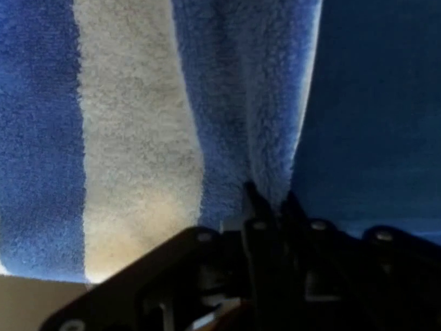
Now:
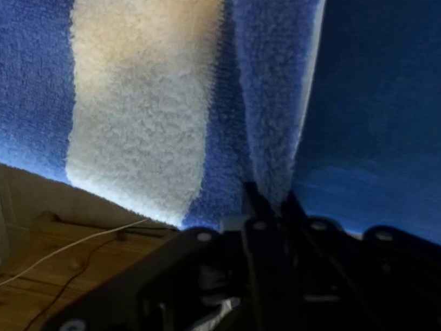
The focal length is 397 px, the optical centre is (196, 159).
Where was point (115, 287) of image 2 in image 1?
on the gripper
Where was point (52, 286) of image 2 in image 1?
out of view
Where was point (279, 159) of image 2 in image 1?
moved
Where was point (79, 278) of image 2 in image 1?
out of view
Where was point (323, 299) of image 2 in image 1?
on the gripper
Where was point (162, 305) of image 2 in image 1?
on the gripper
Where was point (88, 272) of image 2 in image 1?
out of view
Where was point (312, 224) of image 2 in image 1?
on the gripper
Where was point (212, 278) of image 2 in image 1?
on the gripper
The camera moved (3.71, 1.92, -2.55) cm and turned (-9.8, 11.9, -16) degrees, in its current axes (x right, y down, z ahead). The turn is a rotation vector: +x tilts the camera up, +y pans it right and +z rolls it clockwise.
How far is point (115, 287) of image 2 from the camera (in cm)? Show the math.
Match in image 1: it moves with the camera, so can't triangulate
Depth ≈ 9.8 cm
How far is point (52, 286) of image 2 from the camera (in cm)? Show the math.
Match in image 1: out of view, so can't triangulate
Depth ≈ 118.3 cm
